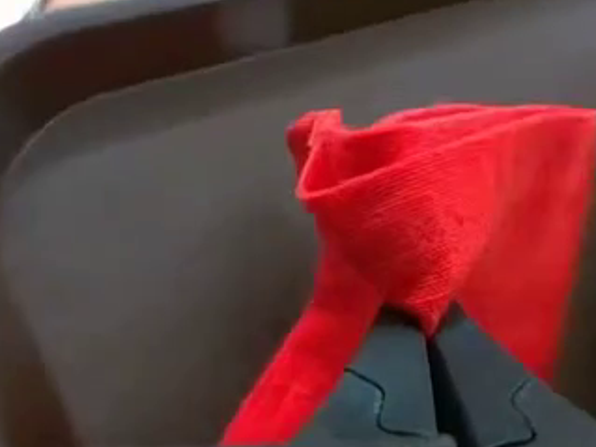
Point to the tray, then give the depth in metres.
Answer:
(133, 202), 0.201 metres

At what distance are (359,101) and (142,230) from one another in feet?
0.309

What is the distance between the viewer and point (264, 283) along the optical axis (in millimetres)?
202

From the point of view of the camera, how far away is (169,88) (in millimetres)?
217

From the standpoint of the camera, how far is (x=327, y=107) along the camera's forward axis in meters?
0.229

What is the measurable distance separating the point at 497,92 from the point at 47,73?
0.562 feet

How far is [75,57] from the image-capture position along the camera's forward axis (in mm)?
200

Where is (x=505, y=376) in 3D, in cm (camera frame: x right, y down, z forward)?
(2.6, 1.9, 7.2)

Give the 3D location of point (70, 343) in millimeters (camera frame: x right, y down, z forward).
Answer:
(-65, 35, 184)

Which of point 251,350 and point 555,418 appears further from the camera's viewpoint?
point 251,350

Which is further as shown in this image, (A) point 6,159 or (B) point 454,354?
(A) point 6,159

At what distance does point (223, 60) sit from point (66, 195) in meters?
0.072

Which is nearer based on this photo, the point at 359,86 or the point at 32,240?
the point at 32,240

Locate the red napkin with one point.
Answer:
(449, 210)

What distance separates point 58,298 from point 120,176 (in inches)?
1.66

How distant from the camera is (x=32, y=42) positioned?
0.192 meters

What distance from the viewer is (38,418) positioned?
0.568 feet

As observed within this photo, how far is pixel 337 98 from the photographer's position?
232 mm

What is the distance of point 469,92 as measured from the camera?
0.815 ft
